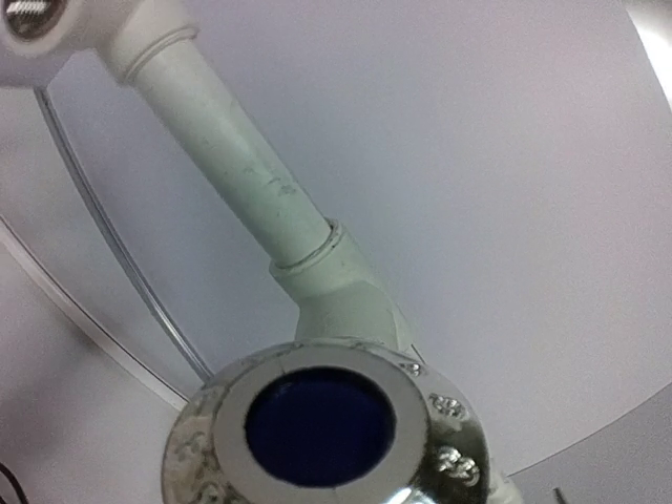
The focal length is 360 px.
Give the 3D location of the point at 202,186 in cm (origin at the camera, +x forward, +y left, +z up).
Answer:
(52.5, 19.3, 10.2)

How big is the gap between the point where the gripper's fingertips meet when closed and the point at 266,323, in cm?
49.8

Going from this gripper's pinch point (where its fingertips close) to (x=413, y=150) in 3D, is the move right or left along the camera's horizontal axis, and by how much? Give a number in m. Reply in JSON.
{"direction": "right", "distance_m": 0.113}

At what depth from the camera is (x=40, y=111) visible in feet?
1.580

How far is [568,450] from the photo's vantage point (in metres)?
0.573

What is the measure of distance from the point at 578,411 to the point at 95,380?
0.819 meters

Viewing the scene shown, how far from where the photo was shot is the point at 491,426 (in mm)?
579

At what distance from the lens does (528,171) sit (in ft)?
1.478

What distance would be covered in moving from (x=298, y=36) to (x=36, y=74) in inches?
18.73

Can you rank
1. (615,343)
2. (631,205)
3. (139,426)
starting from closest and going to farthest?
(139,426) < (631,205) < (615,343)

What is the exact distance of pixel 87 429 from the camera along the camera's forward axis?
0.327 metres

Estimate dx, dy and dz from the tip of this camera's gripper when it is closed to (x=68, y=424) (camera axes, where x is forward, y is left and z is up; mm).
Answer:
(215, 300, -146)

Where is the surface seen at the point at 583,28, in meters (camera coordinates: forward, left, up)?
(0.371, -0.378, 0.332)

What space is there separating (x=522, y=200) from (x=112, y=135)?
25.97 inches

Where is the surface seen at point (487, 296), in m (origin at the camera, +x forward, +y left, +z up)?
(0.510, -0.241, -0.066)

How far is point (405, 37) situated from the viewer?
424 mm

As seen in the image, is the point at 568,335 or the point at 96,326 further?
the point at 568,335

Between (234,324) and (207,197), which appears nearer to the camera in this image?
(207,197)

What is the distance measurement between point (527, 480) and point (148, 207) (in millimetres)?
914

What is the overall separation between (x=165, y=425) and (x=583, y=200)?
690mm

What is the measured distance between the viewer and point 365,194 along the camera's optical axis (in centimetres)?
49.5

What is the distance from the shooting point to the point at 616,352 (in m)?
0.501

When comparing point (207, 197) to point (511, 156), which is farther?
point (207, 197)

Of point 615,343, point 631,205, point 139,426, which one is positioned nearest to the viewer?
point 139,426

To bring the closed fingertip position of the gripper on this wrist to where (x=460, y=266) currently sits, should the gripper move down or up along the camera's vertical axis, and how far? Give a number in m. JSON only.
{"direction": "up", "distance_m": 0.032}

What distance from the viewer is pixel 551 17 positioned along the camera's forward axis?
0.377m

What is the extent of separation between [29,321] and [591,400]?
0.922 meters
